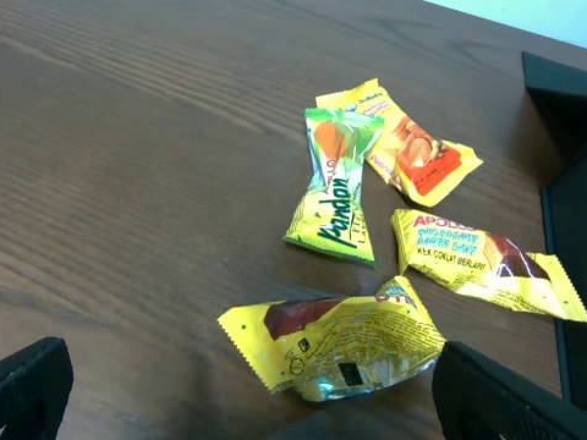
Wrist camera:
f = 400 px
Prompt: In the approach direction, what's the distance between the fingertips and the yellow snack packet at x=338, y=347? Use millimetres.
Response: About 67 millimetres.

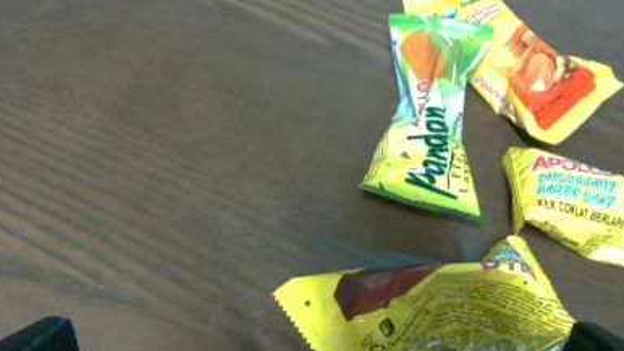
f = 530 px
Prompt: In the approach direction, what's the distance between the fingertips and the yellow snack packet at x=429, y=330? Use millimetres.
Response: About 67 millimetres.

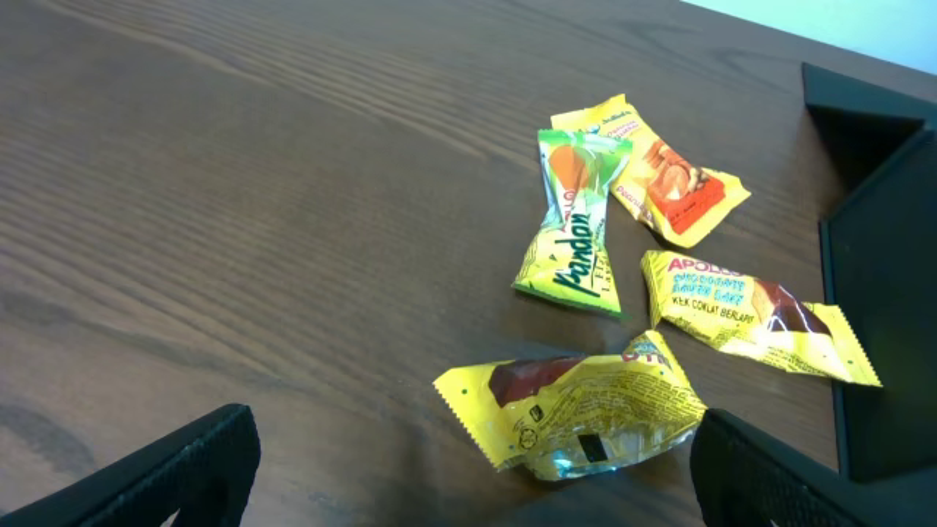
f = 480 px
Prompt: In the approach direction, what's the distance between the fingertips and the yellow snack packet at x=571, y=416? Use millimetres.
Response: About 66 millimetres.

